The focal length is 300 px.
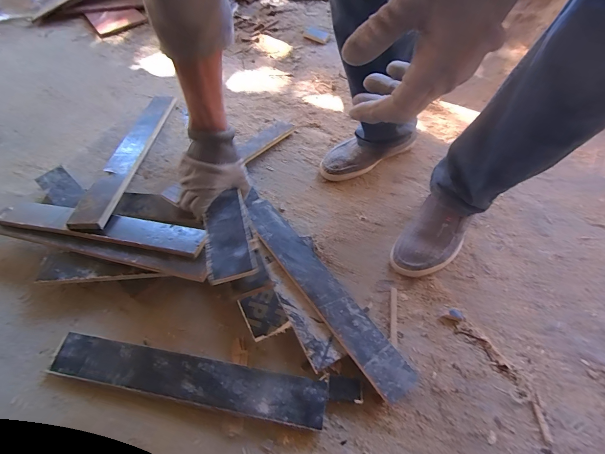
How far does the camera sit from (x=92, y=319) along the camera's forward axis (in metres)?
0.520

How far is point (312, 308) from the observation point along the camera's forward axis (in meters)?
0.496

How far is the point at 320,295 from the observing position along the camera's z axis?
0.502 m

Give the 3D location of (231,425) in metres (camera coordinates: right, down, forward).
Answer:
(-0.102, 0.284, 0.424)

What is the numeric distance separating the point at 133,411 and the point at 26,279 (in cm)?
36.7

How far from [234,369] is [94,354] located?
8.97 inches

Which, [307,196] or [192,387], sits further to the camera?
[307,196]

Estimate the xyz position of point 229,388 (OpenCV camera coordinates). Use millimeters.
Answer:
(-108, 239, 441)

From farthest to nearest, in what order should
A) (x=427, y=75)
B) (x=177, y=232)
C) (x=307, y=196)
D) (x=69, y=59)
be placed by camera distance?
1. (x=69, y=59)
2. (x=307, y=196)
3. (x=177, y=232)
4. (x=427, y=75)

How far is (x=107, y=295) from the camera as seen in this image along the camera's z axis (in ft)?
1.815

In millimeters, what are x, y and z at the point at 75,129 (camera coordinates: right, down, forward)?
(-670, -287, 878)

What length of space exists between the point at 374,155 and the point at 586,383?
0.534 metres

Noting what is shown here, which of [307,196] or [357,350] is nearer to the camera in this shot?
[357,350]

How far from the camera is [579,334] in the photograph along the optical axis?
0.484 m

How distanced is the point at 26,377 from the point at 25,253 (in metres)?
0.269

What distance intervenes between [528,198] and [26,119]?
141.6cm

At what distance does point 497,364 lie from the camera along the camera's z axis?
464 mm

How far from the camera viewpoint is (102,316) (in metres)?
0.522

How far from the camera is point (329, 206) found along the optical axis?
66.5 centimetres

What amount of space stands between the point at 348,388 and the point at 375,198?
0.390m

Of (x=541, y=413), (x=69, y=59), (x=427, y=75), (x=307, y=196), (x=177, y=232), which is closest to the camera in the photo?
(x=427, y=75)

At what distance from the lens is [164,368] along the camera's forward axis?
463mm
